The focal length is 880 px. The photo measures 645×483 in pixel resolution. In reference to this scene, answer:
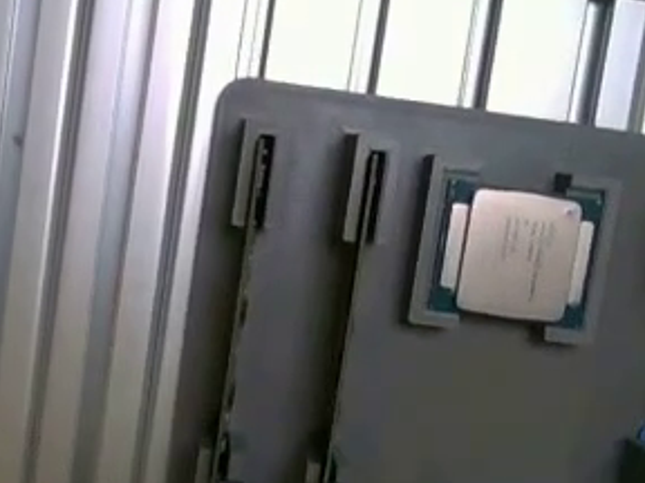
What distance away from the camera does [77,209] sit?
11.89 inches

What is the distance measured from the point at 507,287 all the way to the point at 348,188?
0.065m

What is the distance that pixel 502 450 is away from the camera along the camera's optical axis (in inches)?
12.78

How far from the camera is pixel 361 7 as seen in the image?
0.314m

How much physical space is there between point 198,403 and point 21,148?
0.110m

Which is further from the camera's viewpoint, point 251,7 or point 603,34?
point 603,34

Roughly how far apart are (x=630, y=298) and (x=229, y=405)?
0.146 metres

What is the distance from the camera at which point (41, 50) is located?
0.296 metres

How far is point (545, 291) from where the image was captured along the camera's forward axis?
0.308 m

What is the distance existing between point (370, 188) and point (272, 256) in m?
0.047

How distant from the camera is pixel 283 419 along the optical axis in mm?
311

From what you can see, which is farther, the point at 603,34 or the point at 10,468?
the point at 603,34

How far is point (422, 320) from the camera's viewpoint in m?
0.306

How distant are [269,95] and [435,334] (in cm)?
10.2

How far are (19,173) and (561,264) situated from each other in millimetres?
189

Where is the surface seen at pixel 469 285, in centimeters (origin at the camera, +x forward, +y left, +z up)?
(30.4, -4.8, -1.5)

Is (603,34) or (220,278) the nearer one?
(220,278)

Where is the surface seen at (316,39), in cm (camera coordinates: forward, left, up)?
(31.0, 0.3, 7.0)

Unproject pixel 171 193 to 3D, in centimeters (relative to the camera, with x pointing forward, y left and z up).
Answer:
(30.7, 5.3, 1.7)

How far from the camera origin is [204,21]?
30.4 centimetres

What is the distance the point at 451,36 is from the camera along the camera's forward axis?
1.041 feet
